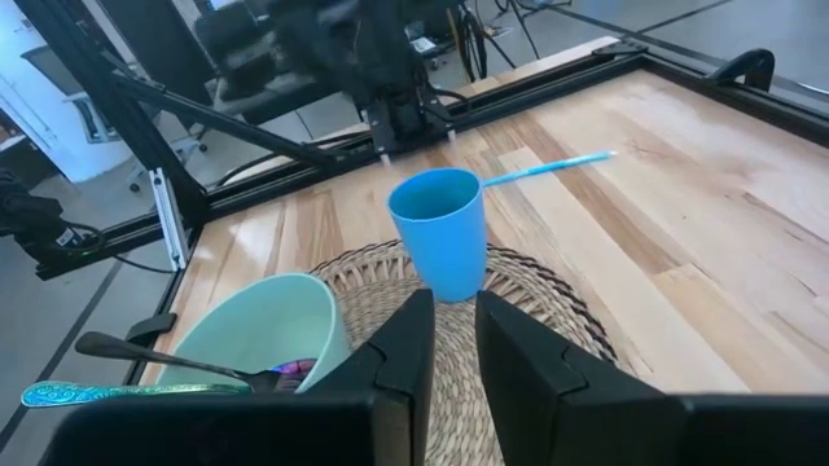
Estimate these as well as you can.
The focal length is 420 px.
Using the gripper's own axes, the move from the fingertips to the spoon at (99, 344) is 26.4 cm left, 14.2 cm down and 18.0 cm forward.
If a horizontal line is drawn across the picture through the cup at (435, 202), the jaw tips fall below it.
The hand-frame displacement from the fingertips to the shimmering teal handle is 26.7 cm left, 14.9 cm down and 13.4 cm forward.
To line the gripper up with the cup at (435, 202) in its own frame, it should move 0.4 cm right and 5.0 cm down.
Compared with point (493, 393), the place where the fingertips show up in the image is higher.
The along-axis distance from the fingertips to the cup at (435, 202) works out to 26.8 cm.
